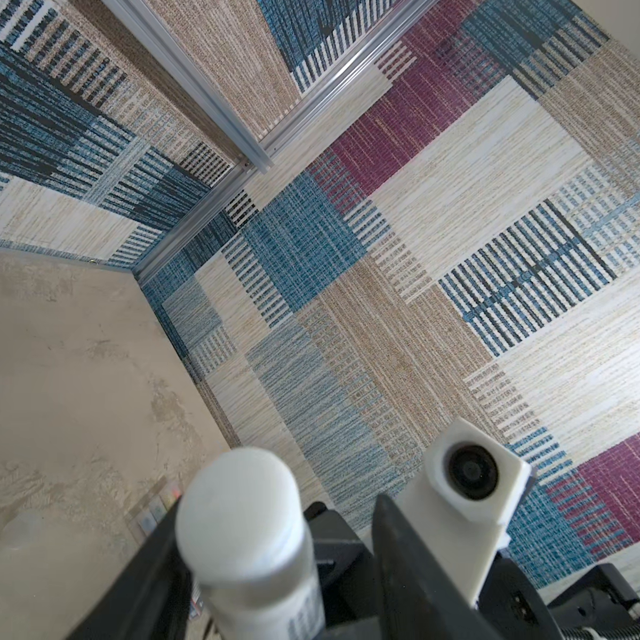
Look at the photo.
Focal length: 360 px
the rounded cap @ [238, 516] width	2.3cm
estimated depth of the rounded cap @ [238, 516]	6.6cm
